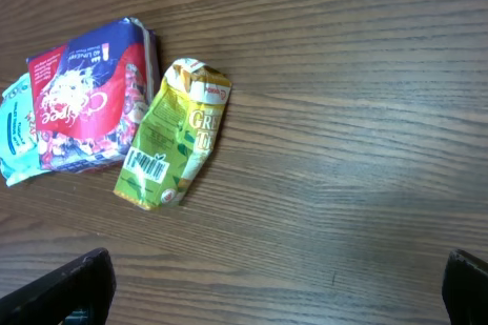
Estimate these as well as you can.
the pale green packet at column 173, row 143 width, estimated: 6.4 centimetres.
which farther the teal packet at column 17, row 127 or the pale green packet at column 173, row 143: The teal packet.
